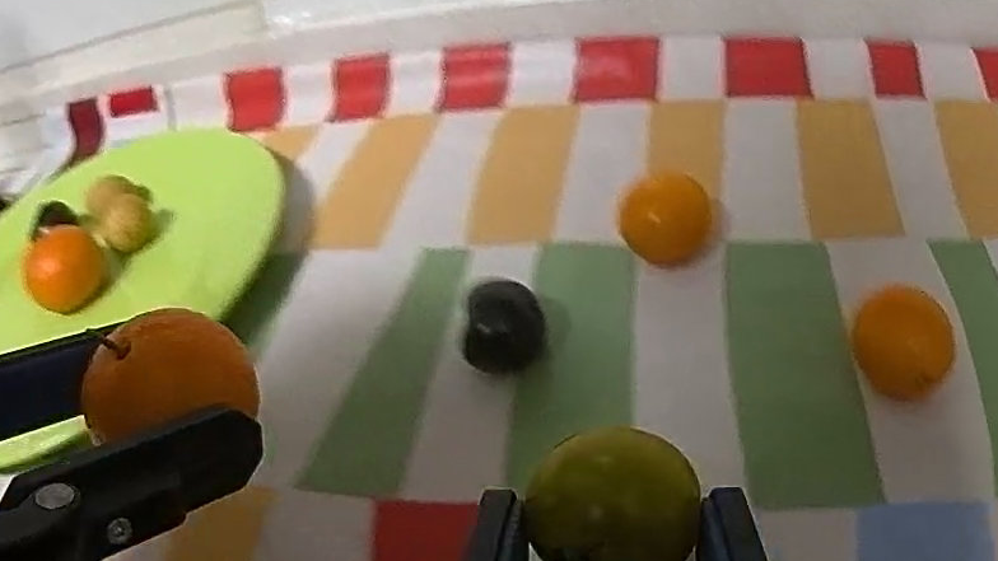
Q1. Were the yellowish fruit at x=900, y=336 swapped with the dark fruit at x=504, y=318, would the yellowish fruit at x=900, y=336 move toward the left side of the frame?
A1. yes

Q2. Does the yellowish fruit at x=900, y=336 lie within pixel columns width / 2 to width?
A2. yes

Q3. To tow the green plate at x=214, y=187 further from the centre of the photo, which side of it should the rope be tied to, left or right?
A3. left

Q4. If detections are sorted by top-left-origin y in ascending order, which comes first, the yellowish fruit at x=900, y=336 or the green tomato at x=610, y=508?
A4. the yellowish fruit

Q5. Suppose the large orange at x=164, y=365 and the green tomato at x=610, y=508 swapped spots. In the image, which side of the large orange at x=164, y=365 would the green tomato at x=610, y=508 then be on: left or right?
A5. left

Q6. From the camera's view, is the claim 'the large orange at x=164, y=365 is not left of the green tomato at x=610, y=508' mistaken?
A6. yes

